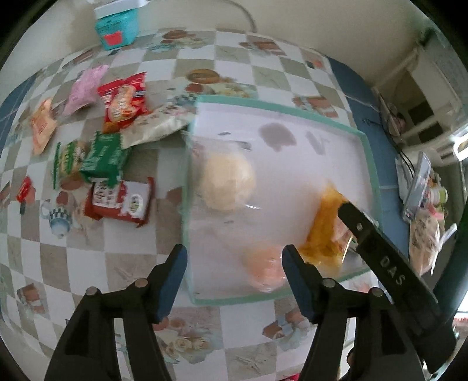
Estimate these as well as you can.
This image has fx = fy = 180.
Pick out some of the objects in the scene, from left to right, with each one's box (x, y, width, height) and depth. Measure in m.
1. green snack package: [80, 131, 50, 56], 0.138 m
2. red snack package: [84, 177, 70, 50], 0.153 m
3. red snack package: [98, 72, 51, 61], 0.156 m
4. white snack package: [120, 103, 75, 46], 0.161 m
5. white tray: [183, 96, 198, 209], 0.219 m
6. pink round snack: [245, 246, 41, 46], 0.177 m
7. orange snack package: [298, 185, 54, 84], 0.177 m

